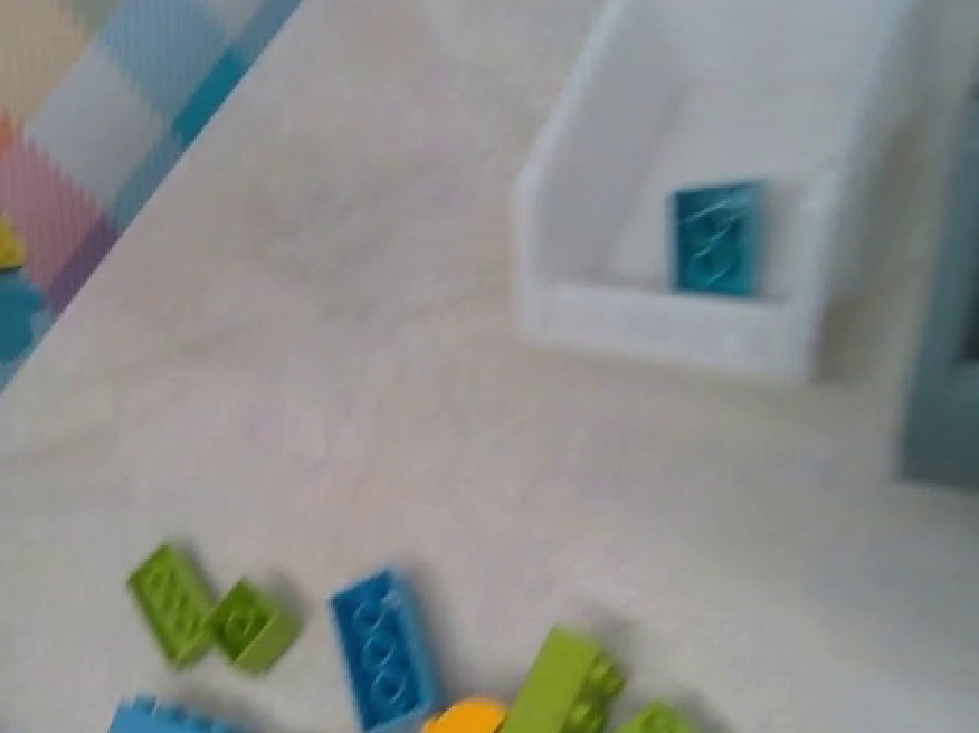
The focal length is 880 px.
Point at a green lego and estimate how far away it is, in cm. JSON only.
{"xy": [249, 624], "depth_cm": 39.3}
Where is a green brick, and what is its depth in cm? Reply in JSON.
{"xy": [170, 591], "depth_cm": 44.1}
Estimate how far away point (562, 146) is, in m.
0.357
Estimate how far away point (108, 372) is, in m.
0.566
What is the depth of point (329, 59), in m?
0.603
